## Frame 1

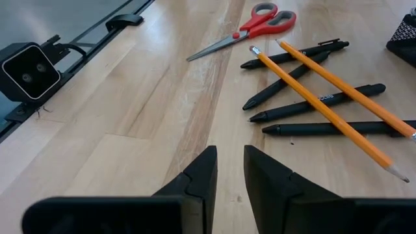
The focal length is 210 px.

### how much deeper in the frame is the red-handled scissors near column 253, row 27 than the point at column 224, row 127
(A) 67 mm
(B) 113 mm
(B) 113 mm

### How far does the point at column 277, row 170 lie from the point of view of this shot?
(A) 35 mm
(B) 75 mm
(B) 75 mm

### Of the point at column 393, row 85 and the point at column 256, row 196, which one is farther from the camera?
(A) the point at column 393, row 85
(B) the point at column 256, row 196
(A) the point at column 393, row 85

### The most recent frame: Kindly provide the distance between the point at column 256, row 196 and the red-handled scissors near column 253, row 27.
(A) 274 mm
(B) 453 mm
(A) 274 mm

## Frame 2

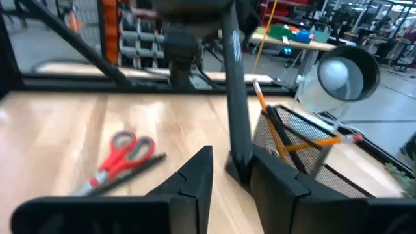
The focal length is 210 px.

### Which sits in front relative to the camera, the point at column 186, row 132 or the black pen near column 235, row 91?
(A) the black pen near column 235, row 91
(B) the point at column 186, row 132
(A) the black pen near column 235, row 91

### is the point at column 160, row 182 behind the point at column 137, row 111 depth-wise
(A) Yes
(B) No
(B) No

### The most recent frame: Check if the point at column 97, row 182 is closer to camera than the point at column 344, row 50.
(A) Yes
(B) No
(A) Yes

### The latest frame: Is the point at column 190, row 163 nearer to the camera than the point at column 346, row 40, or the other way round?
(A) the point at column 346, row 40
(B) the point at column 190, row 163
(B) the point at column 190, row 163

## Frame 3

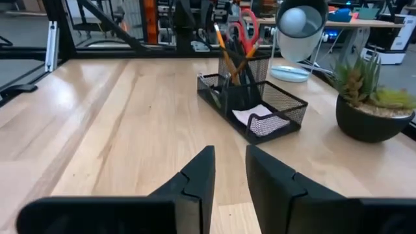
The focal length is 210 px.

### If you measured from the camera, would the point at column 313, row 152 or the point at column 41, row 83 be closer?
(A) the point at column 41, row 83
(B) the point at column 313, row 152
(B) the point at column 313, row 152

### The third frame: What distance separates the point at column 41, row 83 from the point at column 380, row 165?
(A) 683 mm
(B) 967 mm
(A) 683 mm

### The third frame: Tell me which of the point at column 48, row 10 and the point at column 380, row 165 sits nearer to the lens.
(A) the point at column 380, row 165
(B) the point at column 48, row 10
(A) the point at column 380, row 165

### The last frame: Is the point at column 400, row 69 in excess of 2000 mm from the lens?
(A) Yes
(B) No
(A) Yes

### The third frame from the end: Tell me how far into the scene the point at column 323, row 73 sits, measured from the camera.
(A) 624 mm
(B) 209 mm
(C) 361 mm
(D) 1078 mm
(B) 209 mm

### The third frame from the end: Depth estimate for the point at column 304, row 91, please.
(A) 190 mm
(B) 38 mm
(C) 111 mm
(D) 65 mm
(A) 190 mm

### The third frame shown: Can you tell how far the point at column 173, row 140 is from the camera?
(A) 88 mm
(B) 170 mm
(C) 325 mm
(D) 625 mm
(C) 325 mm

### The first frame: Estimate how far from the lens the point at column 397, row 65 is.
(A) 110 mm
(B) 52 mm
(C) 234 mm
(C) 234 mm

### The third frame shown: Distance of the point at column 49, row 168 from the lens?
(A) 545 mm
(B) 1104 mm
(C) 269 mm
(C) 269 mm

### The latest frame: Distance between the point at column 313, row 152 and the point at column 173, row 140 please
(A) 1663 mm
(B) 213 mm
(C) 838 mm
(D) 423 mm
(B) 213 mm

